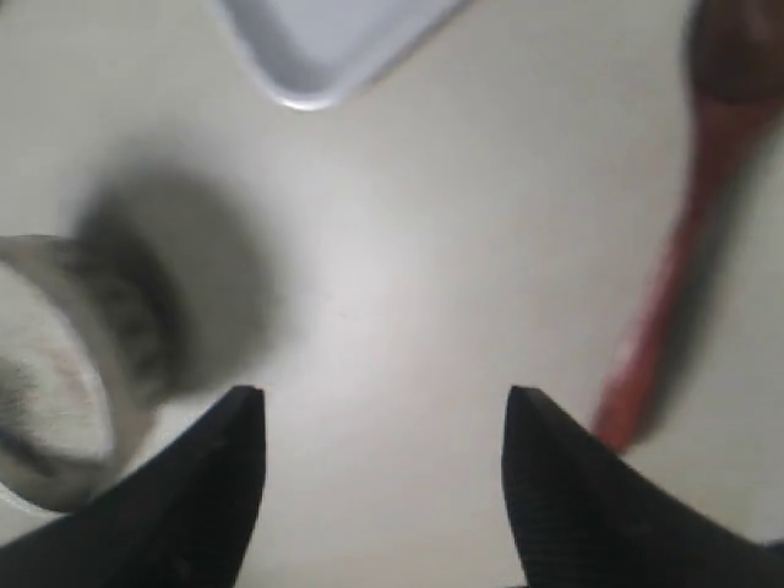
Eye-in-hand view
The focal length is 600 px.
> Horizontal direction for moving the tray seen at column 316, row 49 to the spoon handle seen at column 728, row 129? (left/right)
right
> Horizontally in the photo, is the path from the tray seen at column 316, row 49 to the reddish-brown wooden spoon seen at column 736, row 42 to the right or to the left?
right
